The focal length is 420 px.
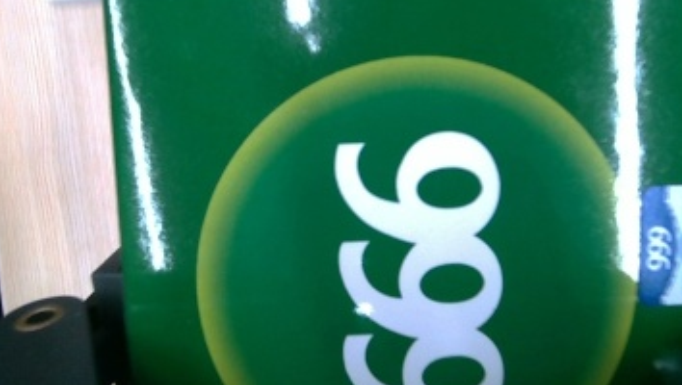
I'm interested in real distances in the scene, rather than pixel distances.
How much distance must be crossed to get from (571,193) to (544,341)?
0.023 meters

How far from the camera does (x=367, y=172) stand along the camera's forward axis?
0.062 m

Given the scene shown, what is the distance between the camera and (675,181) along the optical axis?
0.061 m

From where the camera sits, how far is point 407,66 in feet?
0.195

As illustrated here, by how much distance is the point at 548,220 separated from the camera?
0.203 feet

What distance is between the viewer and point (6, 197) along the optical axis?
264 mm

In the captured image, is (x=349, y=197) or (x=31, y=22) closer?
(x=349, y=197)

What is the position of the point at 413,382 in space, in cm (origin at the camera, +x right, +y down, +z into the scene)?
(1.1, 3.0, 6.6)

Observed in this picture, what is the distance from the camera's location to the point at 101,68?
11.22 inches

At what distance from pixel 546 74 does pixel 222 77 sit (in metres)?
0.047

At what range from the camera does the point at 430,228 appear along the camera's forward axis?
0.062 metres

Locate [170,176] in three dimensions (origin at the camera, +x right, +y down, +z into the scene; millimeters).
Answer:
(-26, -2, 63)

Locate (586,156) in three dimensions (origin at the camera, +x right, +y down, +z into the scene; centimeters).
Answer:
(3.6, -0.5, 6.0)

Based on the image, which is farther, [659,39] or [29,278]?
[29,278]

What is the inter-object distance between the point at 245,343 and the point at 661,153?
69 millimetres

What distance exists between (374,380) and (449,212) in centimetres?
2.9

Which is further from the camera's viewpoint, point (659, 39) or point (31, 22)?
point (31, 22)

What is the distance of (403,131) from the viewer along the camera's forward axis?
0.061 m

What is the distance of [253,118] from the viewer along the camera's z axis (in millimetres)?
61

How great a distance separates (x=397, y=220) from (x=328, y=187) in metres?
0.011
